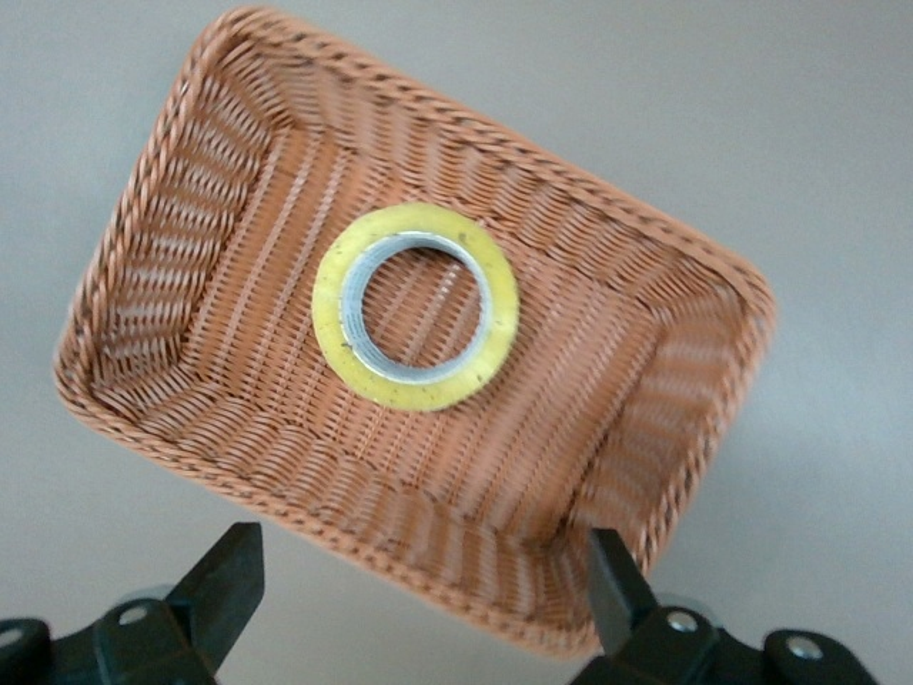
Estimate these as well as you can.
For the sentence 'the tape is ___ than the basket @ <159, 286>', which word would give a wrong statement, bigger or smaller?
bigger

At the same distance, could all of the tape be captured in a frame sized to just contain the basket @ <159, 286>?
yes

